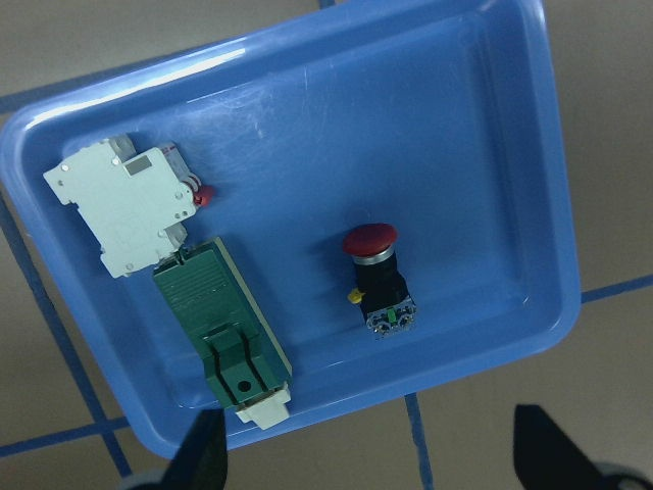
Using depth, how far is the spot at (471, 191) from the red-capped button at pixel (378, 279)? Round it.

9 centimetres

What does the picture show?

A blue tray on a tan surface with dark blue lines holds a white circuit breaker, a green device and a red-capped push button, with dark gripper fingers at the bottom edge.

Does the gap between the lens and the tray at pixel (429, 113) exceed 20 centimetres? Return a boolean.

True

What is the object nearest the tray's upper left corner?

A white circuit breaker

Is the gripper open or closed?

The gripper is open.

